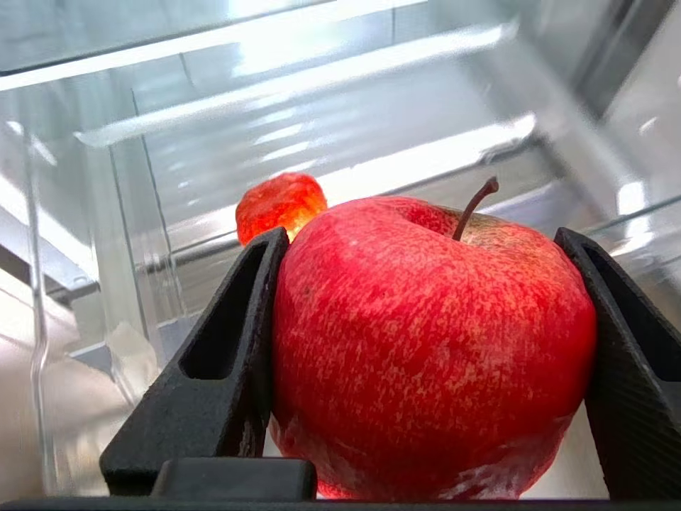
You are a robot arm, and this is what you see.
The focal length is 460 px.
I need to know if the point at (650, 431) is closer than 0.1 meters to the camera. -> Yes
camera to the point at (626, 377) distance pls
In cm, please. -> 7.5
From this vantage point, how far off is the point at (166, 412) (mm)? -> 69
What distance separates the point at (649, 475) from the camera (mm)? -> 68
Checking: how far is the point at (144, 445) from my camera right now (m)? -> 0.064
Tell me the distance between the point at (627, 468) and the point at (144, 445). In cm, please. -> 7.7
